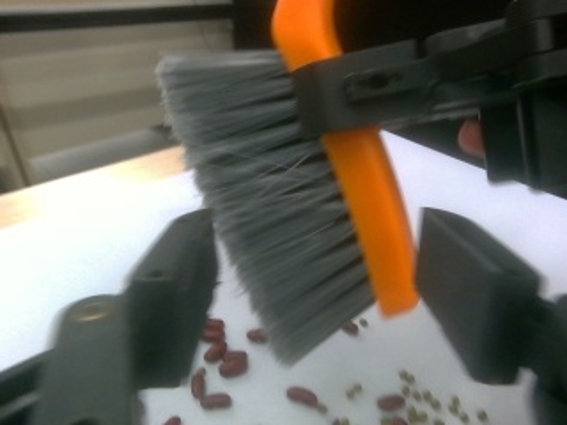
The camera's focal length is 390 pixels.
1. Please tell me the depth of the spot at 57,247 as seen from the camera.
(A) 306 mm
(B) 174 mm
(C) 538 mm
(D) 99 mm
(A) 306 mm
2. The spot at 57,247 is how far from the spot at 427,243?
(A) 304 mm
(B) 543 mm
(A) 304 mm
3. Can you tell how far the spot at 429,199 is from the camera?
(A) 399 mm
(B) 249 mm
(A) 399 mm
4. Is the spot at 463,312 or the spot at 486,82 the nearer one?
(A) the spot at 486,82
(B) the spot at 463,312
(B) the spot at 463,312
